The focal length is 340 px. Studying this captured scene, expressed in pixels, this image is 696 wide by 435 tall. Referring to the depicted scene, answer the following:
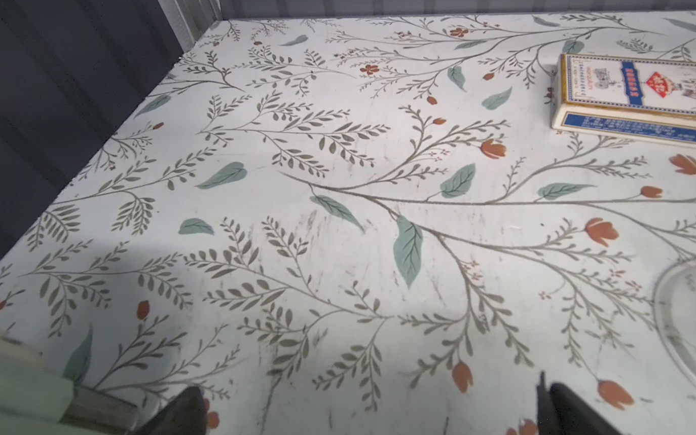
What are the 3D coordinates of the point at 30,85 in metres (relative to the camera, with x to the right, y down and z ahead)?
(-0.234, -0.092, 0.269)

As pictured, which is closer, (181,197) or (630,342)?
(630,342)

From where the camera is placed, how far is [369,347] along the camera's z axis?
0.150 m

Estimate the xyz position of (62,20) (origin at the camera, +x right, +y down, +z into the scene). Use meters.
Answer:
(-0.226, -0.148, 0.286)

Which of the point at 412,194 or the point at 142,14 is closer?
the point at 412,194

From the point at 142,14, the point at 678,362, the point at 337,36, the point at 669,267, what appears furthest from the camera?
the point at 142,14

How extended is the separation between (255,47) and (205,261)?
0.224 meters

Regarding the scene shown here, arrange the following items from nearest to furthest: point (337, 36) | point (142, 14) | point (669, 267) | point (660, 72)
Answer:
point (669, 267) → point (660, 72) → point (337, 36) → point (142, 14)

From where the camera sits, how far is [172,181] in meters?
0.234

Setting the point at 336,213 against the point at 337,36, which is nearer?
the point at 336,213

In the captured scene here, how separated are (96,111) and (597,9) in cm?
49.2

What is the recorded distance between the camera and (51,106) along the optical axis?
28.4 cm

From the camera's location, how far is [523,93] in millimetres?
237

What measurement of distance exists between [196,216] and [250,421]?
11.6 centimetres

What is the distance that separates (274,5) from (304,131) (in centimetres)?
24.3

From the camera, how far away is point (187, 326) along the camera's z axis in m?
0.170

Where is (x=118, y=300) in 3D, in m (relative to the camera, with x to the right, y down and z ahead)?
(-0.116, 0.039, 0.185)

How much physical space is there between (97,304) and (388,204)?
0.159 metres

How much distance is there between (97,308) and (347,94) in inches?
7.91

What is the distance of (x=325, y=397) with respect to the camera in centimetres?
14.2

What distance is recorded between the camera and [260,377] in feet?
0.493

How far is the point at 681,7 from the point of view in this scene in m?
0.308

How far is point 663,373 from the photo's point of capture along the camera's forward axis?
0.411ft
